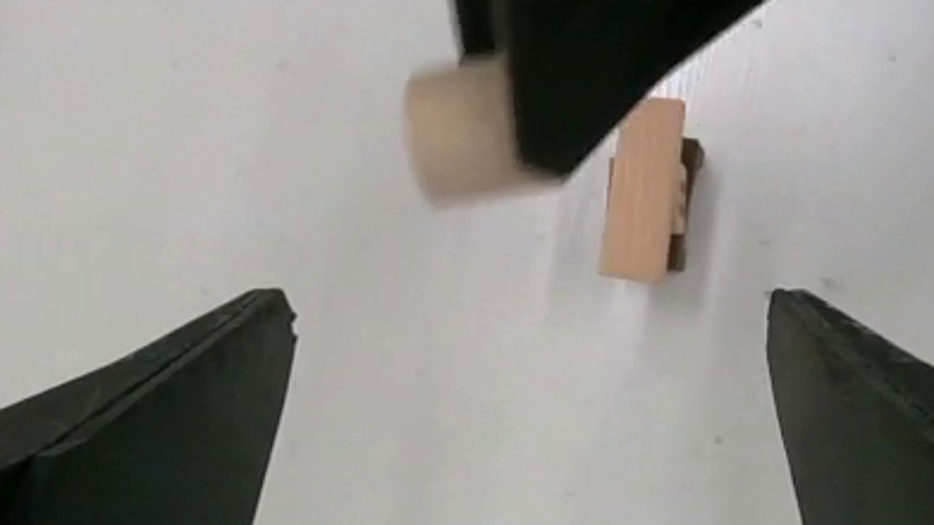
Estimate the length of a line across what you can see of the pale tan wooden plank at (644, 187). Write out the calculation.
Actual size ≈ 2.7 cm
Edge pixels: (612, 184), (678, 192)
Size in pixels = √((678 - 612)² + (192 - 184)²) = 66 px
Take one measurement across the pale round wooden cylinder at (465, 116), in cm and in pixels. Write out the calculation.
Actual size ≈ 2.9 cm
Edge pixels: (452, 67), (486, 196)
Size in pixels = √((486 - 452)² + (196 - 67)²) = 133 px
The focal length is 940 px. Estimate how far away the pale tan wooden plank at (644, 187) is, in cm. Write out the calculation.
Distance = focal length · actual size / size in pixels = 940 · 2.7 / 66 = 38.5 cm
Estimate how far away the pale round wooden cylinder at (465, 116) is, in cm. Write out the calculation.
Distance = focal length · actual size / size in pixels = 940 · 2.9 / 133 = 20.5 cm
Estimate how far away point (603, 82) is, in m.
0.180
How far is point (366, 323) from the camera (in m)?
0.478
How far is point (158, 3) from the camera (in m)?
0.534
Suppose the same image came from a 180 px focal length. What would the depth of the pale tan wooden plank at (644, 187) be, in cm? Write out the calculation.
Distance = focal length · actual size / size in pixels = 180 · 2.7 / 66 = 7.4 cm
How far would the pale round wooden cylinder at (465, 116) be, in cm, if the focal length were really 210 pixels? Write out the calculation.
Distance = focal length · actual size / size in pixels = 210 · 2.9 / 133 = 4.6 cm
